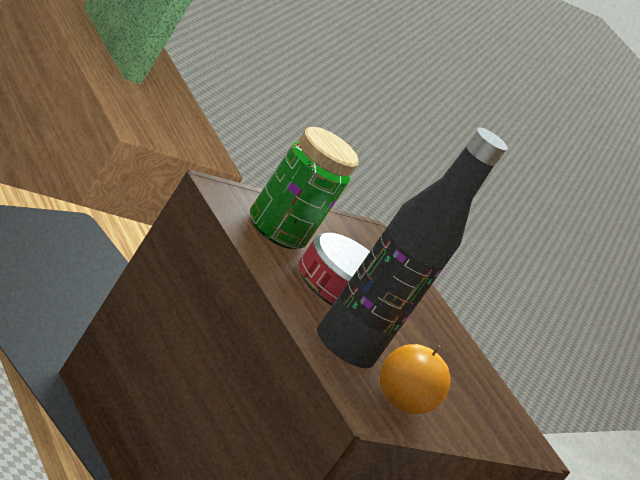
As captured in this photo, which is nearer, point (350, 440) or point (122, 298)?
point (350, 440)

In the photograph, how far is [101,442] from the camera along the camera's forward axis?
1795 millimetres

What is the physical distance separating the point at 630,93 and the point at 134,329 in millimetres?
5754

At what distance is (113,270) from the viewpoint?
210.9cm

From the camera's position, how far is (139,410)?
1.76 metres

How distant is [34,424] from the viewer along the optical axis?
1.81 m

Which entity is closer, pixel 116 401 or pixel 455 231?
pixel 455 231

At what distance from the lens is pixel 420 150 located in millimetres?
5426

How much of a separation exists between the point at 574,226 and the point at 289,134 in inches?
43.68

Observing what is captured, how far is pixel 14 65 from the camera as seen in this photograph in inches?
148.85

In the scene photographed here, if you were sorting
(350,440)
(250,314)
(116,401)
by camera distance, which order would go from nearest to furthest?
(350,440), (250,314), (116,401)

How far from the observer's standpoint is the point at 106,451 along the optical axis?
178.6 centimetres

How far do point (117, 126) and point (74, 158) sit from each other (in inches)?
5.03

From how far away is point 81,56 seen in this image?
11.839 ft

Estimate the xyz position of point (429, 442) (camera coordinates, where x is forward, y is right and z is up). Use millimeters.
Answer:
(1598, 93, -171)

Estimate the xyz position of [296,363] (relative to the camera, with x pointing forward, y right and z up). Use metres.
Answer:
(1.605, -0.020, -0.105)

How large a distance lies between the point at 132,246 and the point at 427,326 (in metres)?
0.51

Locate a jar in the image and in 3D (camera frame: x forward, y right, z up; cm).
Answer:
(303, 188), at (172.2, -1.5, 4.7)
